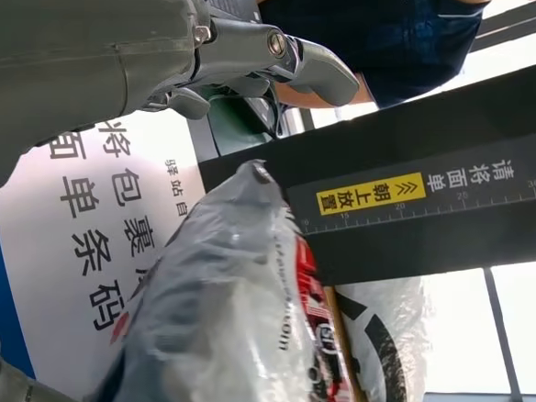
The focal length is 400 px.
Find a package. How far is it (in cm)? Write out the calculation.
Location: (384, 307)
Edges: (350, 350), (428, 341)
Size in pixels = √((428 − 350)² + (350 − 341)²) = 79 px
Physical size ≈ 8.1 cm
Distance from the camera = focal length × physical size / size in pixels = 400 × 8.1 / 79 = 41.0 cm
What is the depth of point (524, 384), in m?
2.225
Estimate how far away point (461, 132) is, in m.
0.293
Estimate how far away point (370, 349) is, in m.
0.392
